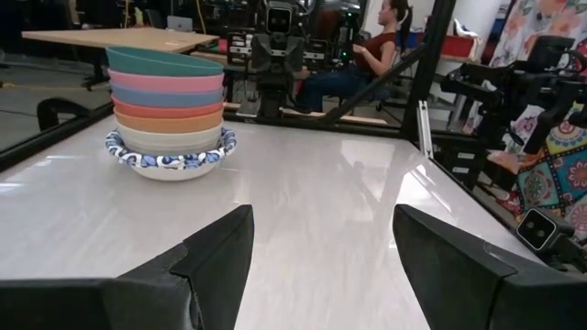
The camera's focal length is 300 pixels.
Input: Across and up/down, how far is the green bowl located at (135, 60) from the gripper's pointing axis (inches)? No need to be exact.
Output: 8 inches to the left / 2 inches up
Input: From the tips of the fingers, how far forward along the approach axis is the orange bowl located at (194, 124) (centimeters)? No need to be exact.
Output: 32 centimeters
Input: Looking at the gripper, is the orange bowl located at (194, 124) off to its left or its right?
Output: left
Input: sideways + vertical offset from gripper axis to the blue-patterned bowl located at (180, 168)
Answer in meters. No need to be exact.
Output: 0.18 meters to the left / 0.09 meters down
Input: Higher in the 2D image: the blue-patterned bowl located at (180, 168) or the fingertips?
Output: the blue-patterned bowl located at (180, 168)
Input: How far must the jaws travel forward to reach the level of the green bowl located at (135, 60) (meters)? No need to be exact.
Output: 0.30 meters
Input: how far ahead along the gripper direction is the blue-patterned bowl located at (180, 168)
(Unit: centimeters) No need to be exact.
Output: 30 centimeters
